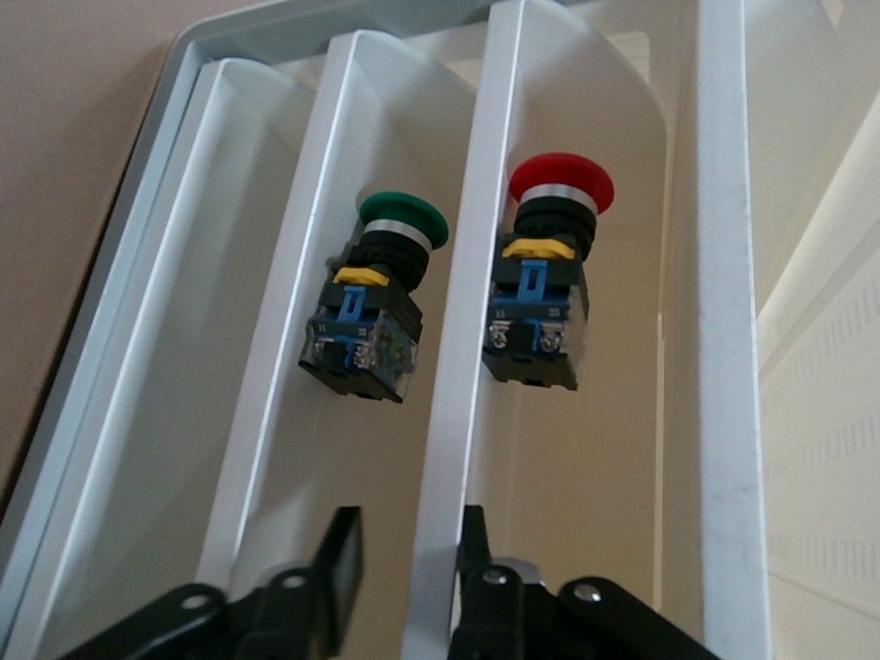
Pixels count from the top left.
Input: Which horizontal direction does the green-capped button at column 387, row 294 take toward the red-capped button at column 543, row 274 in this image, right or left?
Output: right
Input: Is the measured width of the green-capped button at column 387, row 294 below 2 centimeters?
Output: no
